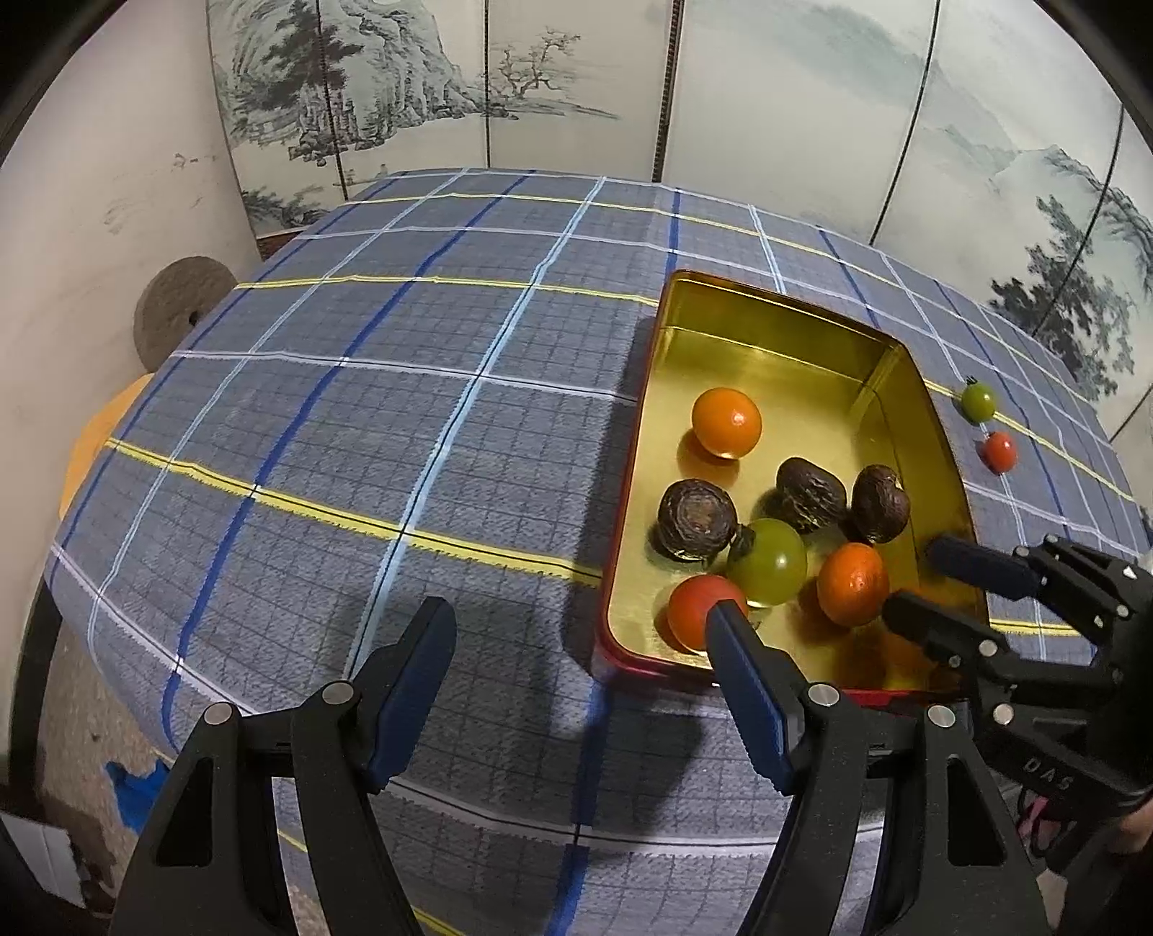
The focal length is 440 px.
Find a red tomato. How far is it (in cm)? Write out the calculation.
Location: (690, 603)
Endpoints: (672, 631), (733, 583)
Span in pixels = sqrt((733 - 672)**2 + (631 - 583)**2) = 78 px
Real span ~ 2.9 cm
Depth = focal length * real span / span in pixels = 440 * 2.9 / 78 = 16.4 cm
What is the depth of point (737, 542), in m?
0.169
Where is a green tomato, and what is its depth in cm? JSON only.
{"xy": [766, 567], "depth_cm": 15.9}
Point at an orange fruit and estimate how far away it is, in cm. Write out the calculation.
Location: (726, 420)
Endpoints: (726, 387), (726, 458)
Span in pixels = 458 - 387 = 71 px
Real span ~ 3.6 cm
Depth = focal length * real span / span in pixels = 440 * 3.6 / 71 = 22.3 cm
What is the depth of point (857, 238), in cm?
71.2
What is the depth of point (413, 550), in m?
0.190
